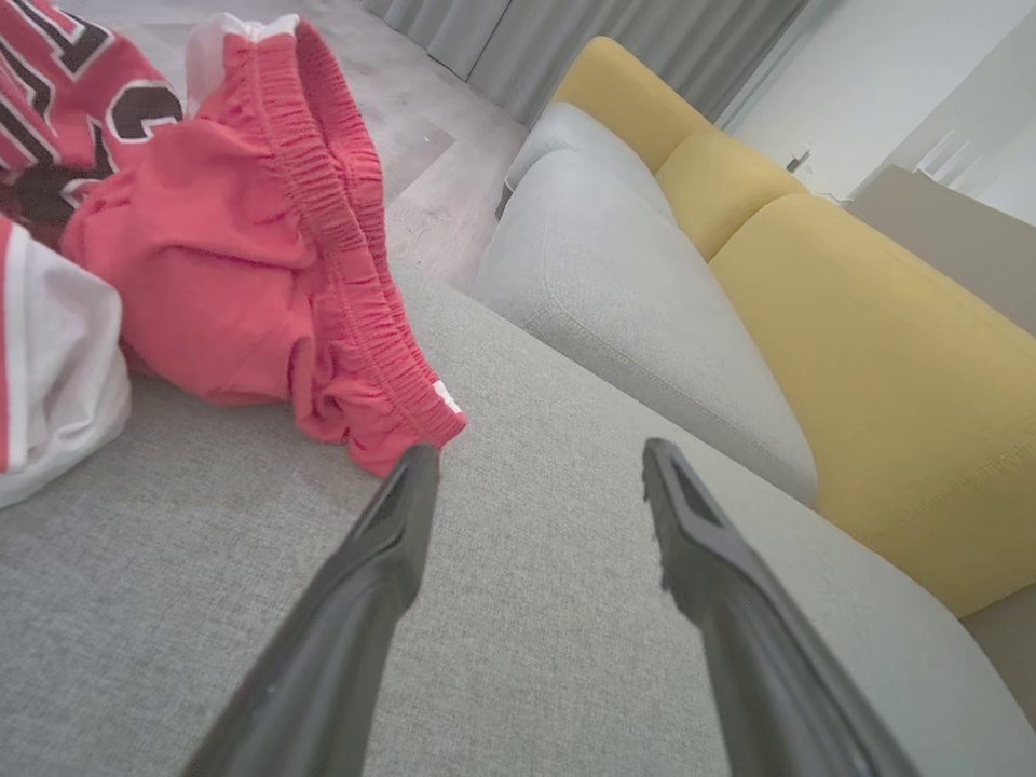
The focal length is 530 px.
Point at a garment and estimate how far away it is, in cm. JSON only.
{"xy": [227, 230], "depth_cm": 17.2}
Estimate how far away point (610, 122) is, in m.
2.59
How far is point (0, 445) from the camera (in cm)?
13.7
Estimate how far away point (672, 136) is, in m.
2.58
